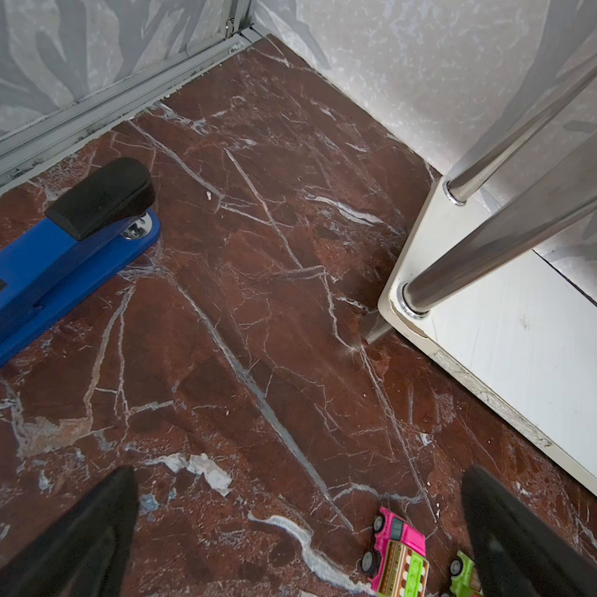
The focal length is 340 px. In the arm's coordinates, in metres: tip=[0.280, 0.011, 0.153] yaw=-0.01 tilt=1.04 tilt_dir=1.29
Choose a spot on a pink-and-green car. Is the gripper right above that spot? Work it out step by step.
Pink-and-green car: pixel (395, 566)
Going straight down, the gripper lands at: (201, 498)
Offset right in the picture ≈ 0.118 m
Offset up in the picture ≈ -0.036 m
Picture right, in the arm's axes = (cos(yaw), sin(yaw)) = (cos(-0.01), sin(-0.01)) = (1.000, -0.010)
Picture up, in the arm's axes = (-sin(yaw), cos(yaw)) = (0.010, 1.000)
Move = offset right × picture right + offset up × picture up = 0.118 × (1.000, -0.010) + (-0.036) × (0.010, 1.000) = (0.118, -0.037) m
Goal = tip + move = (0.280, 0.011) + (0.118, -0.037) = (0.398, -0.026) m
Length of the move = √(0.118² + (-0.037)²) = 0.124 m
Lined up (within 0.02 m)? 0.124 ≥ 0.02, so no
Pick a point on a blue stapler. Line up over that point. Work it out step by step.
Blue stapler: pixel (97, 229)
Going straight down, the gripper lands at: (201, 498)
Offset right in the picture ≈ -0.089 m
Offset up in the picture ≈ 0.132 m
Picture right, in the arm's axes = (cos(yaw), sin(yaw)) = (cos(-0.01), sin(-0.01)) = (1.000, -0.010)
Picture up, in the arm's axes = (-sin(yaw), cos(yaw)) = (0.010, 1.000)
Move = offset right × picture right + offset up × picture up = -0.089 × (1.000, -0.010) + 0.132 × (0.010, 1.000) = (-0.088, 0.133) m
Goal = tip + move = (0.280, 0.011) + (-0.088, 0.133) = (0.192, 0.144) m
Length of the move = √((-0.088)² + 0.133²) = 0.159 m
Lined up before moving (within 0.02 m)? 0.159 ≥ 0.02, so no
